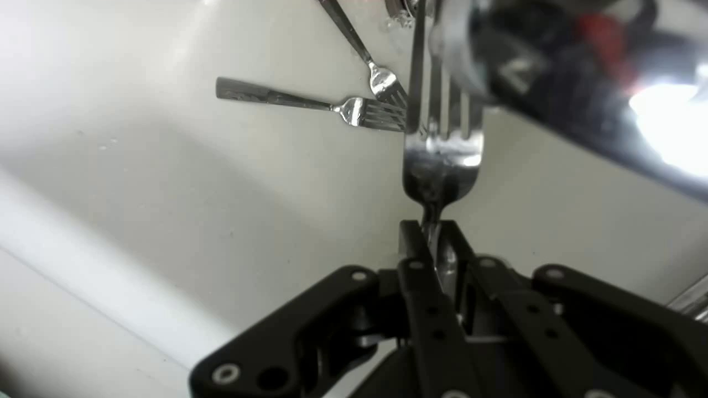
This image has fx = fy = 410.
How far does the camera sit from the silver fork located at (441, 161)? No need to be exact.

155 mm

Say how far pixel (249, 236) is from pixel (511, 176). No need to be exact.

244 mm

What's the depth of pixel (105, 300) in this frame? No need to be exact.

250 mm

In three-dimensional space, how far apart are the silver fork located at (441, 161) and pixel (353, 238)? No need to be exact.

274 mm

